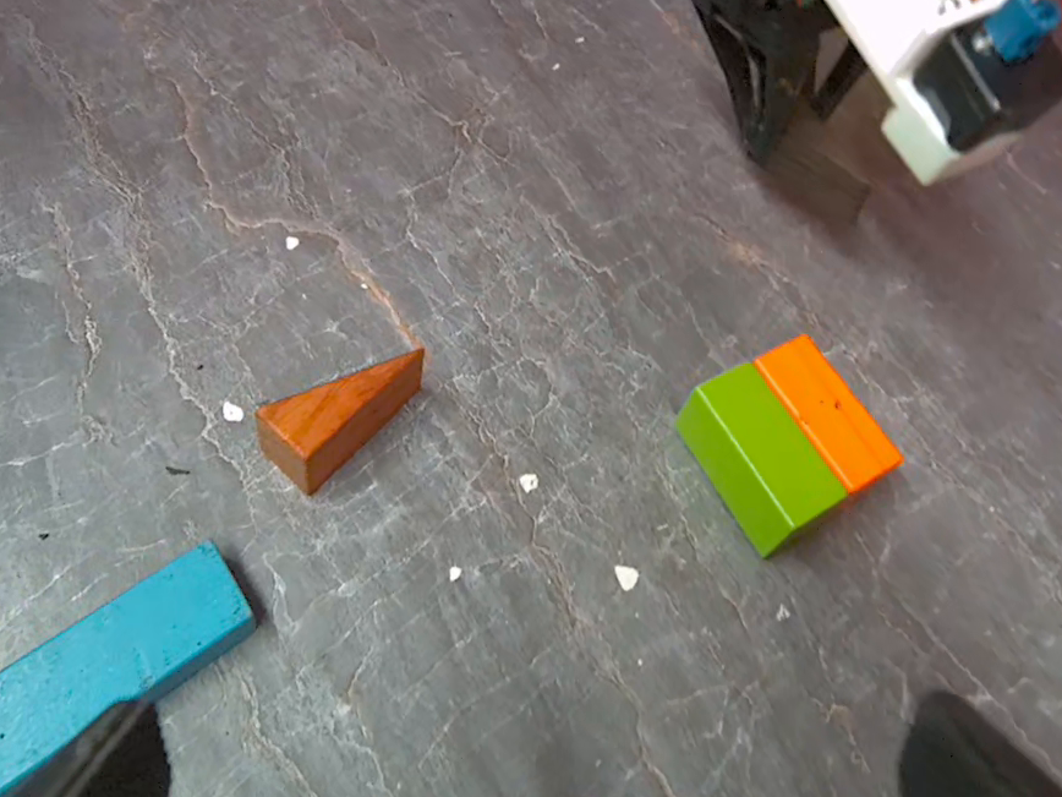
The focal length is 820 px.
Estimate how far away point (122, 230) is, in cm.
35.2
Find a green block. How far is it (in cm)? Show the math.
Position in the image: (759, 458)
Endpoints: (715, 485), (798, 425)
Size in pixels = √((798 − 715)² + (485 − 425)²) = 102 px
Actual size ≈ 3.8 cm
Depth = focal length × actual size ÷ size in pixels = 820 × 3.8 ÷ 102 = 30.5 cm
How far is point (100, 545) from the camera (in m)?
0.280
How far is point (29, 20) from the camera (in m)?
0.413
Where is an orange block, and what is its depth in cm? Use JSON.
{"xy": [857, 447], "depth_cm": 31.6}
